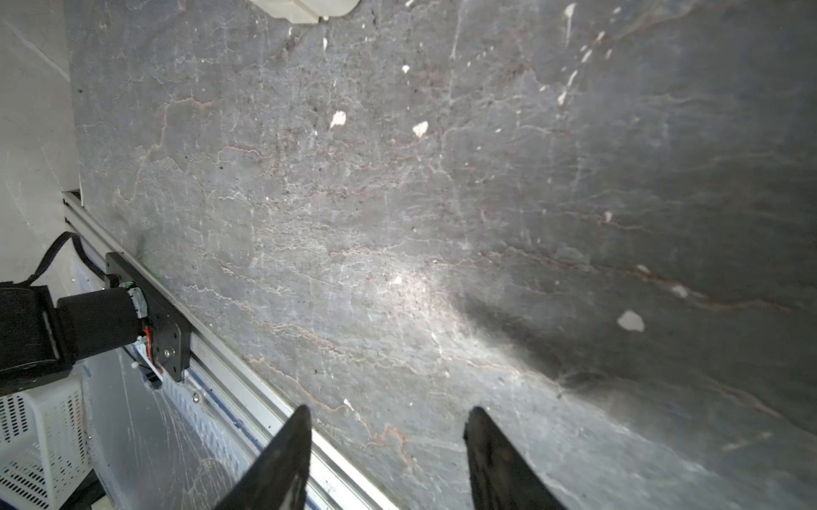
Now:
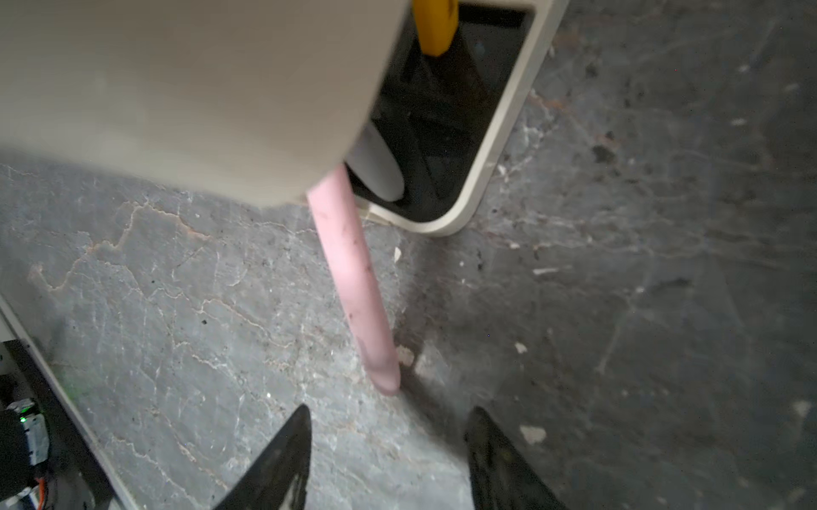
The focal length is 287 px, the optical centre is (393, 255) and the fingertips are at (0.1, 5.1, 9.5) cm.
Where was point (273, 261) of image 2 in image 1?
[254, 95]
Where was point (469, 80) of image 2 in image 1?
out of view
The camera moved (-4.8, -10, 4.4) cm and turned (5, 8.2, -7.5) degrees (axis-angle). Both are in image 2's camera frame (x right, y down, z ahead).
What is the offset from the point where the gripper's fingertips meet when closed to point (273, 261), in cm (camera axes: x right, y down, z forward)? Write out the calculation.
Match in image 1: (254, 95)
Lens distortion: small, but non-square pixels can throw off triangulation
Estimated depth ~ 14.4 cm
Right of the camera = (x - centre x) * depth / focal length = (273 - 393) * 14.4 / 287 = -6.0 cm
Down from the camera = (y - centre y) * depth / focal length = (261 - 255) * 14.4 / 287 = 0.3 cm
From the fingertips = (right, down, depth) - fingertips = (-6.0, 0.3, 14.4) - (0.1, 5.1, 9.5) = (-6.1, -4.8, 4.9) cm
If I closed now, would that point be between the fingertips? no
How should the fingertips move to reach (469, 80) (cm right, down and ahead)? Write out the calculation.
Match in image 1: out of view, so can't triangulate
Estimated depth ~ 9.5 cm
Right of the camera ~ 2.6 cm
Down from the camera ~ -5.4 cm
From the fingertips = (right, down, depth) - fingertips = (2.6, -5.4, 9.5) - (0.1, 5.1, 9.5) = (2.5, -10.5, 0.0) cm
If I closed now, would that point be between the fingertips? no
